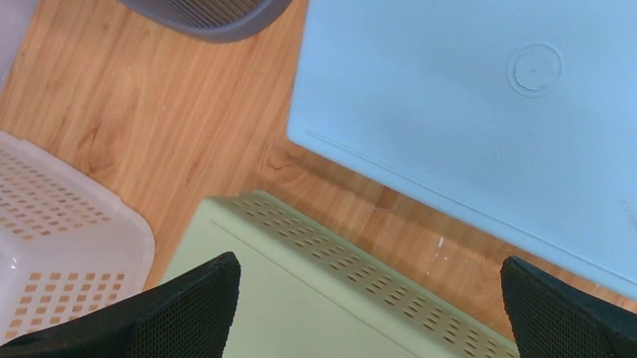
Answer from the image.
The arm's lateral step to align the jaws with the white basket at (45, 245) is 26 cm left.
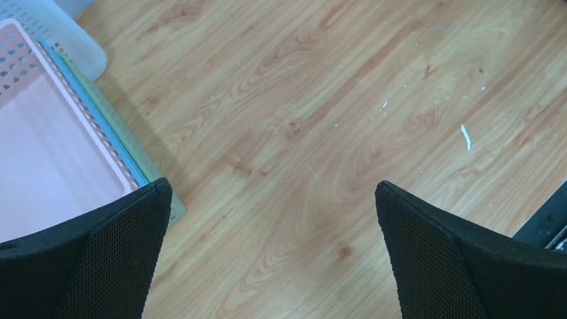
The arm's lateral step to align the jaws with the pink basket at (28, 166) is 32 cm left.
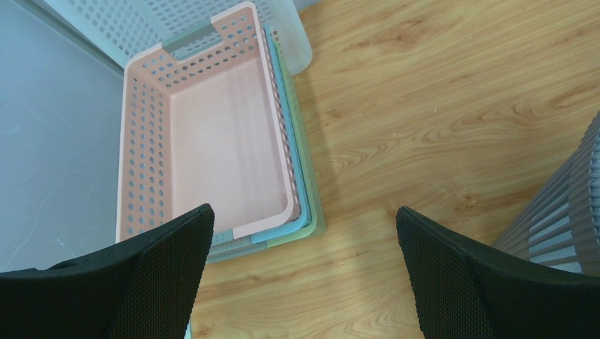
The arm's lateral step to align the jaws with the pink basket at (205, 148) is 15 cm left.
